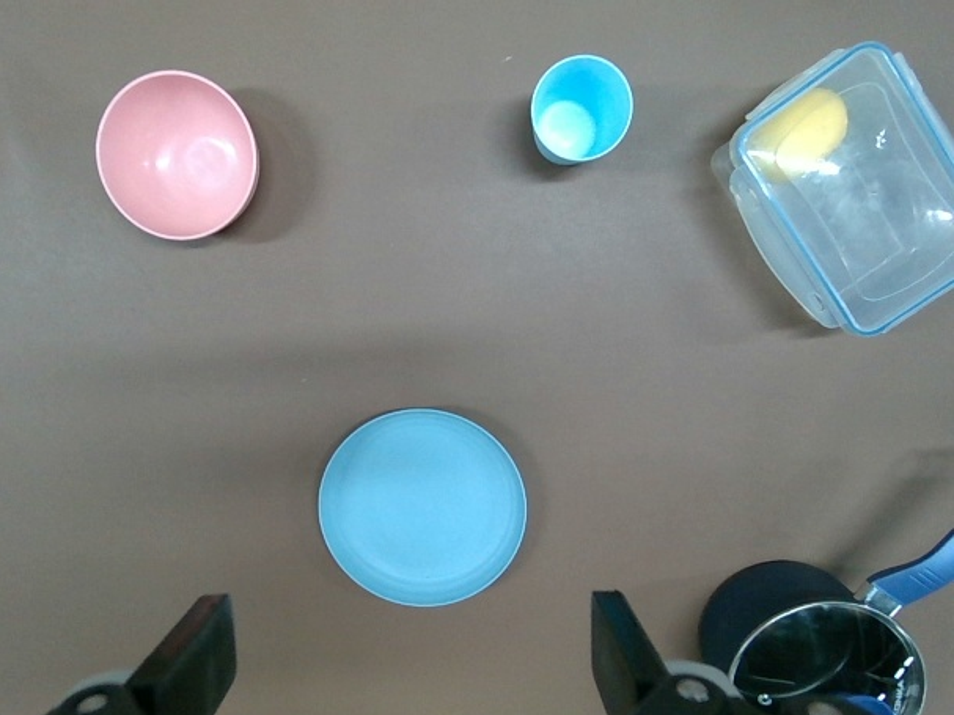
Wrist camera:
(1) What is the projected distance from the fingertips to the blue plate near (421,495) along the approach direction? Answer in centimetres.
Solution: 42.6
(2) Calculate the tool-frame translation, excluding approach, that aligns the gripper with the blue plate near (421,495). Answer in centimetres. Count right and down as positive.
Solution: [-1.8, 10.4]
